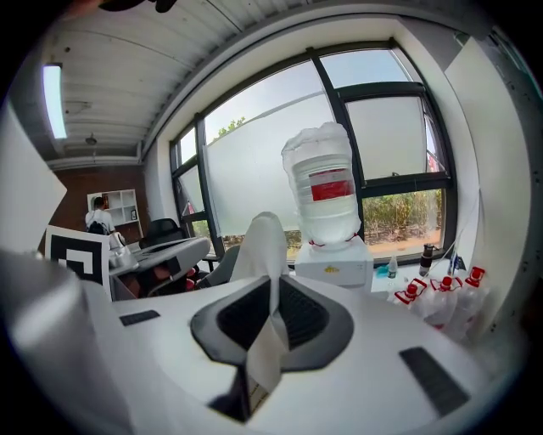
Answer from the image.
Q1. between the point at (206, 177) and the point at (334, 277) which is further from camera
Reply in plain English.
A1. The point at (206, 177) is the more distant one.

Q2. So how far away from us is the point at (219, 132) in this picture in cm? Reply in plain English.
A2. Close to 139.6 centimetres.

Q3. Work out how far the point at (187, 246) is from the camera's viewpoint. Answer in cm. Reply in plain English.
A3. About 13.6 centimetres from the camera.

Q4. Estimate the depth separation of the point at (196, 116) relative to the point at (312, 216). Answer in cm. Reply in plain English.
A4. It's 95.9 centimetres farther away.

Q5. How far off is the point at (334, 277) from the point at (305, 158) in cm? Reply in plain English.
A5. Roughly 44.7 centimetres in a straight line.

